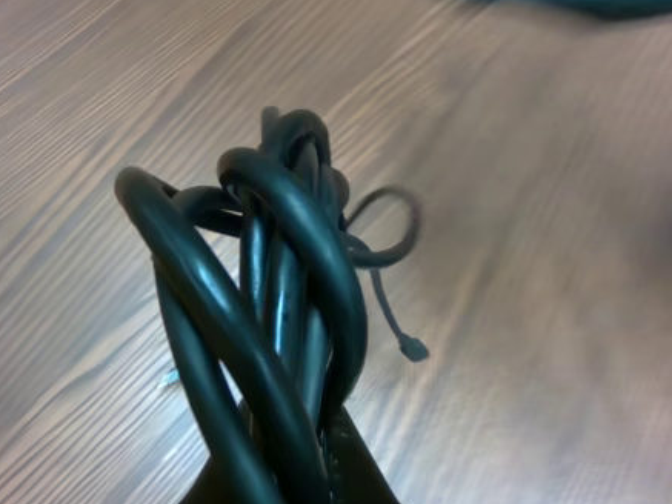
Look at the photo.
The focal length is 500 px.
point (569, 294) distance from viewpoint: 37.8 cm.
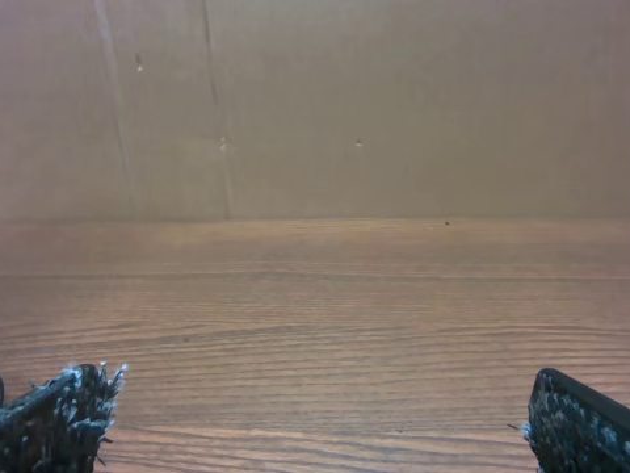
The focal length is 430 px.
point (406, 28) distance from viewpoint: 52.7 cm.
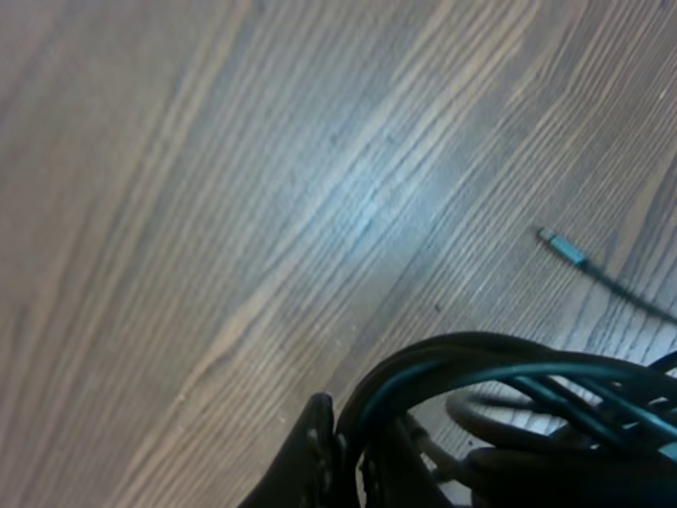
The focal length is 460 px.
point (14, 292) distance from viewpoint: 30.7 cm.
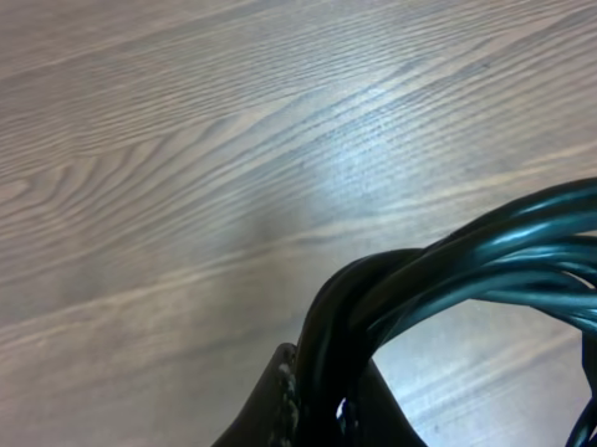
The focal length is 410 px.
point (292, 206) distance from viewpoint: 37.2 cm.
